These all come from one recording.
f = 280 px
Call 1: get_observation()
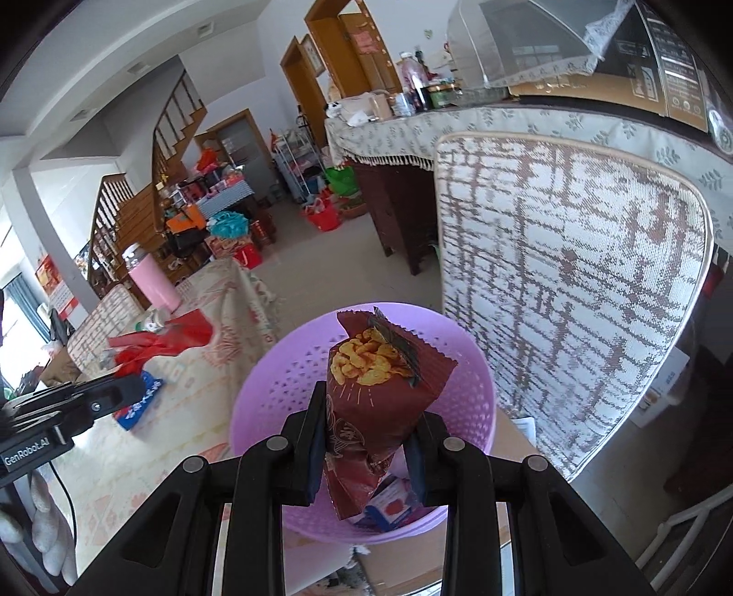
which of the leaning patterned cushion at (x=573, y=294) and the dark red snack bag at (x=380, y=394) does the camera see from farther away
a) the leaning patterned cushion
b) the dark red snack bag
a
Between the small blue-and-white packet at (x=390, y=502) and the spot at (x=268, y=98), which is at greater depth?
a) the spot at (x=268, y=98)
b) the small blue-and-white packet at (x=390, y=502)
a
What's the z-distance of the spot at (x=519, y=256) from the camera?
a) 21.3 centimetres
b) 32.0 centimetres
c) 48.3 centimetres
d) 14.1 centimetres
b
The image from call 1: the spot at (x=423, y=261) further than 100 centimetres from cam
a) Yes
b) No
a
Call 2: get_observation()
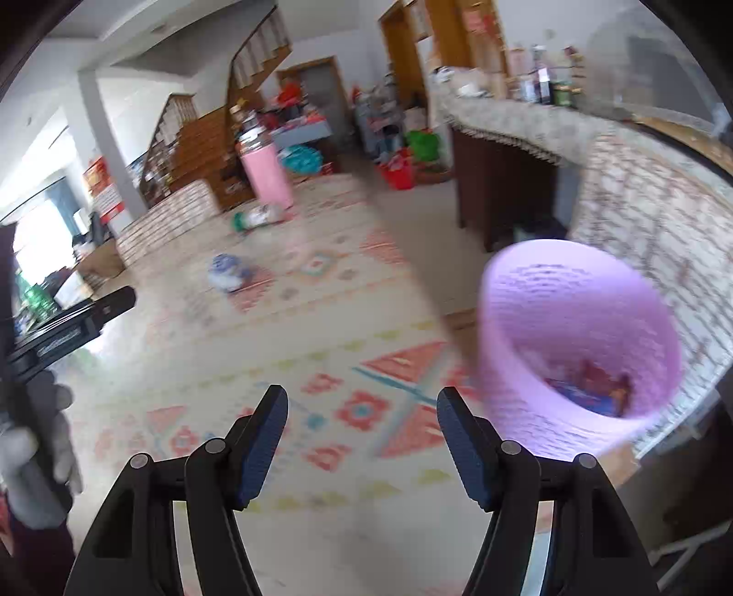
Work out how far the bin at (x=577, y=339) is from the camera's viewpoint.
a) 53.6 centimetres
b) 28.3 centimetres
b
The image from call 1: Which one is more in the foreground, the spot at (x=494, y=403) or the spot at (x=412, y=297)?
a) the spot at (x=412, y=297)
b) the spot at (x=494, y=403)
b
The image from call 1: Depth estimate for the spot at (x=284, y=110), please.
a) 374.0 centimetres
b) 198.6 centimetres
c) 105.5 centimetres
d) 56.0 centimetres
a
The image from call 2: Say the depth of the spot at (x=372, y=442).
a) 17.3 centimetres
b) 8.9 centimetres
a
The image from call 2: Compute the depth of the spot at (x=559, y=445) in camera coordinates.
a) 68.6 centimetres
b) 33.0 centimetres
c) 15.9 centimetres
c
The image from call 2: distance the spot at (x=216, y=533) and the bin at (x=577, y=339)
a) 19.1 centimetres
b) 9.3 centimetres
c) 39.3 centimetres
c
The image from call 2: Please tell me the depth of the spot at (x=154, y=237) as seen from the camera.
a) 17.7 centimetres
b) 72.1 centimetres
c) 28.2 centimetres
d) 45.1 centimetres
b
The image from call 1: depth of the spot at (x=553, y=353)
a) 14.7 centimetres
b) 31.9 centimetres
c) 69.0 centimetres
b
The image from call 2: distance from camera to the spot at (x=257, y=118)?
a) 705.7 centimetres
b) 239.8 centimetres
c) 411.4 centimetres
b
